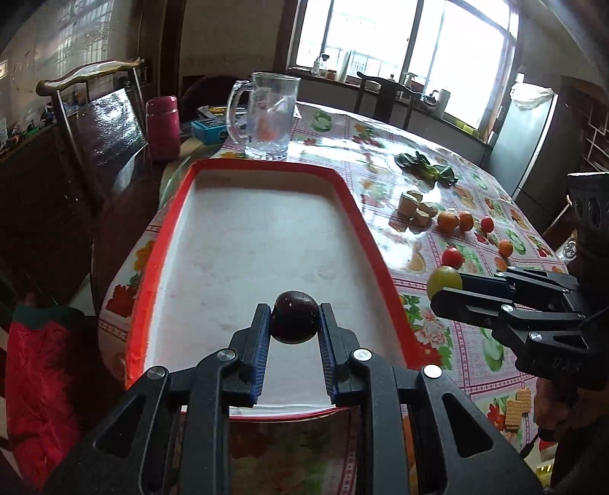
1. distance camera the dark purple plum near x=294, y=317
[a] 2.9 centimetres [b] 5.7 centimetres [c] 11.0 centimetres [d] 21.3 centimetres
[c] 11.0 centimetres
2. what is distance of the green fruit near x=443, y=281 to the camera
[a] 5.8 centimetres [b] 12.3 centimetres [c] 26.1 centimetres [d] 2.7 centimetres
[b] 12.3 centimetres
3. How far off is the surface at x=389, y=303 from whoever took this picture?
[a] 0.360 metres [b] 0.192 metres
[b] 0.192 metres
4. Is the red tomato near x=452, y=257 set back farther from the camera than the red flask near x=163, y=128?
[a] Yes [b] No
[b] No
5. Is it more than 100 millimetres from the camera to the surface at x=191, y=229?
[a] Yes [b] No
[a] Yes
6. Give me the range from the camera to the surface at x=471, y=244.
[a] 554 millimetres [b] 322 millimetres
[b] 322 millimetres
